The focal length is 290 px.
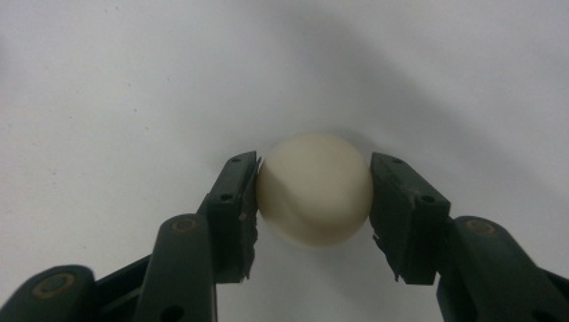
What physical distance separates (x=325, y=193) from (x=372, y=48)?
0.254 ft

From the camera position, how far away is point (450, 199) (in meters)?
0.130

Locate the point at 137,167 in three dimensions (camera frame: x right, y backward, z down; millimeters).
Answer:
(-62, -122, 3)

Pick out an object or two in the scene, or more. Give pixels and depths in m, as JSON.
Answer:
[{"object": "ball", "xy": [313, 188], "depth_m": 0.077}]

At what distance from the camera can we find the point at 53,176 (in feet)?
0.395

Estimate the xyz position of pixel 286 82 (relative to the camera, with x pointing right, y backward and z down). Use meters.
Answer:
(0.001, -0.123, -0.033)

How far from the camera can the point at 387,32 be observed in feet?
0.403

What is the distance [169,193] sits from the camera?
124 millimetres

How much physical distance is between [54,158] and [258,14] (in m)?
0.104

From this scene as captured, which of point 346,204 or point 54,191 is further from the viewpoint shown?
point 54,191

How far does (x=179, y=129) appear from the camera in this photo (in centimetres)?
12.2

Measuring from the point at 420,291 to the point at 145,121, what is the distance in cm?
14.3

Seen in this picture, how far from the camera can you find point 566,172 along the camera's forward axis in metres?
0.132

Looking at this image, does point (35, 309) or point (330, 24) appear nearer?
point (35, 309)

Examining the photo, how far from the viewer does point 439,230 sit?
2.73 inches

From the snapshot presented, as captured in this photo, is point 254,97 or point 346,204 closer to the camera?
point 346,204

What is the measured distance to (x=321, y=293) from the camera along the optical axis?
0.430 feet

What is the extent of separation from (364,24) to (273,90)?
47 millimetres
